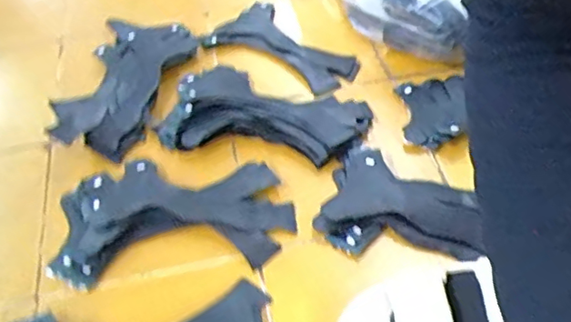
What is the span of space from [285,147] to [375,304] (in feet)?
0.691

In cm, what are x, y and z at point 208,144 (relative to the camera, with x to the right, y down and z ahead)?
(-8.3, -1.8, 61.0)

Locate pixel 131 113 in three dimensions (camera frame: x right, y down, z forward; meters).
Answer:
(-0.173, -0.054, 0.634)

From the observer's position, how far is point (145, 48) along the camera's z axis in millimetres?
711

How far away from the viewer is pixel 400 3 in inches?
24.82

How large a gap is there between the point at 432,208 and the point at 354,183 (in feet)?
0.253

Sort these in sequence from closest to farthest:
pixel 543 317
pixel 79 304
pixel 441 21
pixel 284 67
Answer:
pixel 543 317, pixel 79 304, pixel 441 21, pixel 284 67

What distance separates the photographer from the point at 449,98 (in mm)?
635

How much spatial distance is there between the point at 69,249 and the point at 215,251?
0.452 feet

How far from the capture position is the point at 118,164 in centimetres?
60.6

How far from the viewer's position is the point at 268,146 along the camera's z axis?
601mm

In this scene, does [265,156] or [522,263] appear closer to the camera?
[522,263]

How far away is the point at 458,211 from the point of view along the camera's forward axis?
0.529 meters

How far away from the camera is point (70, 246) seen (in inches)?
20.92

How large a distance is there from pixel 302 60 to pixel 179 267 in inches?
11.97

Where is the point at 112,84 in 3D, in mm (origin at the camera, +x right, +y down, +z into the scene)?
(-204, -90, 665)

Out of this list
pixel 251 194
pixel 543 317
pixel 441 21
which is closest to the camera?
pixel 543 317

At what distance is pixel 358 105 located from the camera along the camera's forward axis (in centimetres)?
62.7

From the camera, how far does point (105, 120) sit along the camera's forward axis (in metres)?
0.619

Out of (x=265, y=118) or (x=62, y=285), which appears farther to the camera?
(x=265, y=118)

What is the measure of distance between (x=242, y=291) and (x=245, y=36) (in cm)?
36.7

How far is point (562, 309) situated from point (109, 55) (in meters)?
0.575
